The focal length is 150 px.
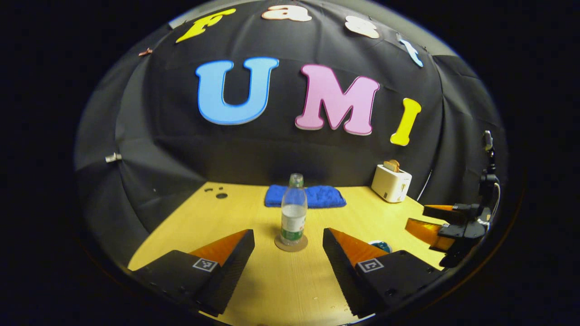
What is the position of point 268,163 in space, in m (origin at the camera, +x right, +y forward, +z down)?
(-0.087, 0.578, -0.008)

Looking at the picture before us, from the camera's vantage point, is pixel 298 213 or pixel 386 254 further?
pixel 298 213

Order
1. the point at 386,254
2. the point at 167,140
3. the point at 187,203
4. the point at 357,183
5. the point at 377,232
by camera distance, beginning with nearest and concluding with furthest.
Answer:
1. the point at 386,254
2. the point at 377,232
3. the point at 187,203
4. the point at 167,140
5. the point at 357,183

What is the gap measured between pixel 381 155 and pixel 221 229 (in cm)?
74.7

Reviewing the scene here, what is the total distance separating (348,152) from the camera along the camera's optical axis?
0.583 meters

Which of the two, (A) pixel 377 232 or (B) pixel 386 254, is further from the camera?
(A) pixel 377 232

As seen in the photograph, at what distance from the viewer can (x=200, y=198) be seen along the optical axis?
0.467 metres

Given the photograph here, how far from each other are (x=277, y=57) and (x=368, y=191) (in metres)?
0.785

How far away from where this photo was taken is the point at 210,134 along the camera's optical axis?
497 millimetres

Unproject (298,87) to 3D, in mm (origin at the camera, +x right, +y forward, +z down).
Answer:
(31, 447, -316)

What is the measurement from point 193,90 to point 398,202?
1065 mm

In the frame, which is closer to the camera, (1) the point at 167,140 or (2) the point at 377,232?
(2) the point at 377,232

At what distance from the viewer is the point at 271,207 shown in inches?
18.87

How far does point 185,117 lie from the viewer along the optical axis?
447mm

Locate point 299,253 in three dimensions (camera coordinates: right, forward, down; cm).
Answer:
(2.3, 28.9, 24.5)

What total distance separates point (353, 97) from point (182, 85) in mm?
707

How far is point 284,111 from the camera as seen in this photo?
1.591 feet

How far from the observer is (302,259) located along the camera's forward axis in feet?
0.878

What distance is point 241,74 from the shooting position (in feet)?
1.332

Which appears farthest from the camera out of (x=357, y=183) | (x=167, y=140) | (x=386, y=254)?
(x=357, y=183)

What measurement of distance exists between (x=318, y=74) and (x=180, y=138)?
2.079 ft

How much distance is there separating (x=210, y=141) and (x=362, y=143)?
0.641 meters

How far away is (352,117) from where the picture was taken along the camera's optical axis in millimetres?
507
